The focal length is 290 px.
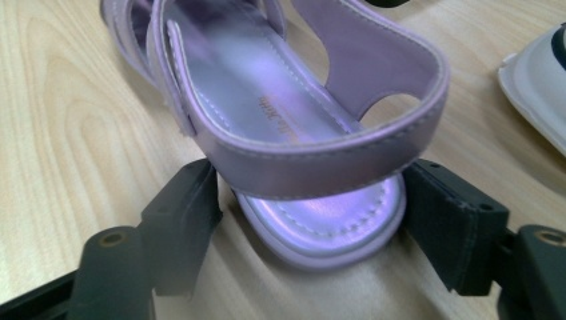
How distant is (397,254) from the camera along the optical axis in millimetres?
98

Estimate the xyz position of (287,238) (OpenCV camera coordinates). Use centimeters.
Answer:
(0.2, 2.4, 8.9)

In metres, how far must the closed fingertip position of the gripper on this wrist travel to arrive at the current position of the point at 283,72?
0.042

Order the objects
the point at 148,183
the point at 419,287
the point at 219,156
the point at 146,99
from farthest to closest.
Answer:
the point at 146,99, the point at 148,183, the point at 419,287, the point at 219,156

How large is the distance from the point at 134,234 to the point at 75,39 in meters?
0.152

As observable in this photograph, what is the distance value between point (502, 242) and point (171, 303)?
0.299 ft

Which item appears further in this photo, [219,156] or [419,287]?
[419,287]

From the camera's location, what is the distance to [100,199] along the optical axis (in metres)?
0.110

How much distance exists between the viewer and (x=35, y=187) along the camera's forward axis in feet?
0.371

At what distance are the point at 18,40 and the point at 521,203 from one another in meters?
0.254

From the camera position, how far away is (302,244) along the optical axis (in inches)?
3.46

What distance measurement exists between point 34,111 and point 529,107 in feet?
0.692

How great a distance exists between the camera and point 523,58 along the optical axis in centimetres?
11.8

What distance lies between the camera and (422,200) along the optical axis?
0.078m

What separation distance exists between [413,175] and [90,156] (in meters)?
0.123

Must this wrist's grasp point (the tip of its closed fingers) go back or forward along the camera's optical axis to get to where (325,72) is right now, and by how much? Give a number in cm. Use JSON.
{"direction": "forward", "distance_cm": 3.0}

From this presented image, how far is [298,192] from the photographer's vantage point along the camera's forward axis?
57 mm

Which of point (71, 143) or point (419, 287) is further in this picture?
point (71, 143)

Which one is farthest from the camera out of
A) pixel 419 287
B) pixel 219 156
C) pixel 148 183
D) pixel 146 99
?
pixel 146 99

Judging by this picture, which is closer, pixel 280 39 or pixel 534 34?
pixel 280 39

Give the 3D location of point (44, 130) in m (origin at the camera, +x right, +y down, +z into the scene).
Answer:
(-0.106, -0.013, 0.128)

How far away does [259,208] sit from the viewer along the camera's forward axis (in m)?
0.094

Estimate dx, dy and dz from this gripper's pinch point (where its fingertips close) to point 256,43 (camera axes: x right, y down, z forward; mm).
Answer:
(-19, -55, 8)

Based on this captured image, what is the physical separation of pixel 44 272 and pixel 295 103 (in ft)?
0.335

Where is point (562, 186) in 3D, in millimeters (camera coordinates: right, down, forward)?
(107, 10, 110)

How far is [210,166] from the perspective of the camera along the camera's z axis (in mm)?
87

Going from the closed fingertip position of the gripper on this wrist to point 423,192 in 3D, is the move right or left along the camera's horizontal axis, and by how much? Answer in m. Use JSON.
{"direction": "right", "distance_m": 0.029}
